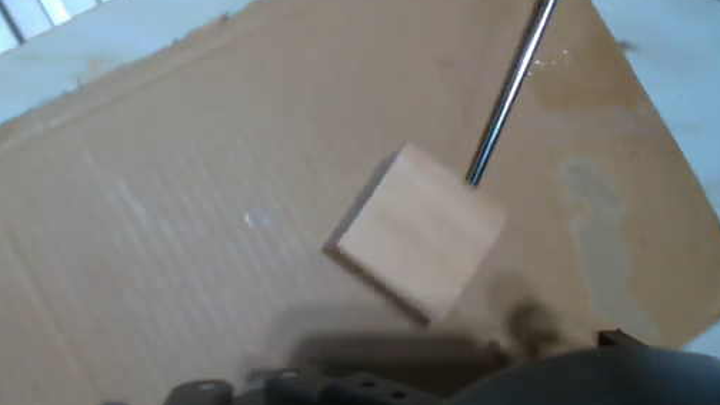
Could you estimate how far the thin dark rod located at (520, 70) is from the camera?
37.7cm
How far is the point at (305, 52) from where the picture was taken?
35.8cm
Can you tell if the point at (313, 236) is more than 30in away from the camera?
nope
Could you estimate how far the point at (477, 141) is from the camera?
37.0cm
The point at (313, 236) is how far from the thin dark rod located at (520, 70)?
15.5cm
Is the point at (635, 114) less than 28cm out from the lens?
nope
